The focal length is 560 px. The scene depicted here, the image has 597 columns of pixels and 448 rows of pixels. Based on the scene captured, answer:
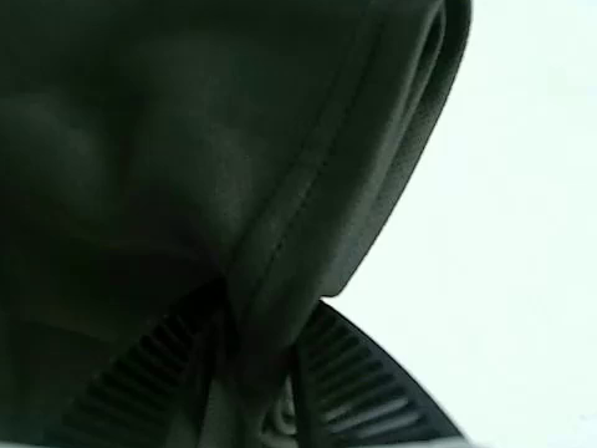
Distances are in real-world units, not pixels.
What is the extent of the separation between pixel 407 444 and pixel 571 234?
0.250 meters

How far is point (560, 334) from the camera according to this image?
29.6 cm

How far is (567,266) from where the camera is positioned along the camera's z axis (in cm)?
29.6

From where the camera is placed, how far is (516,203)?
28.1 cm

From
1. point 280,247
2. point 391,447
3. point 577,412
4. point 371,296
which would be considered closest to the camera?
point 391,447

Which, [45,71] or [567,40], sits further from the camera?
[567,40]

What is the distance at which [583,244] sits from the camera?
300 mm

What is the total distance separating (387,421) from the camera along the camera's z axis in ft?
0.282

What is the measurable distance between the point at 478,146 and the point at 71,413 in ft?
0.754

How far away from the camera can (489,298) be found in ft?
0.905

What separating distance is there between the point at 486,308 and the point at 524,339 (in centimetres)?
3.0

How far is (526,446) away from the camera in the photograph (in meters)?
0.291

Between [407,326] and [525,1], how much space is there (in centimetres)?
16.9

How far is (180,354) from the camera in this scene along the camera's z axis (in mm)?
103

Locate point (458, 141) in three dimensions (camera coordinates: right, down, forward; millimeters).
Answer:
(75, -39, 265)

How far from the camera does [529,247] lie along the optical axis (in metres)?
0.285

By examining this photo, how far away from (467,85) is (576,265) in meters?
0.114

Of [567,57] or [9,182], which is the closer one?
[9,182]

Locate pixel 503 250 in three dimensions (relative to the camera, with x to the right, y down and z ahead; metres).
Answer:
(0.100, 0.013, 0.278)

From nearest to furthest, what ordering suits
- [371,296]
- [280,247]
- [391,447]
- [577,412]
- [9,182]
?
[391,447]
[280,247]
[9,182]
[371,296]
[577,412]

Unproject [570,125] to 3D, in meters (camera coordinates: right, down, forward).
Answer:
(0.139, -0.051, 0.293)

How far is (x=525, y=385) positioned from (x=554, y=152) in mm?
119

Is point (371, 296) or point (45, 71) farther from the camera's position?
point (371, 296)
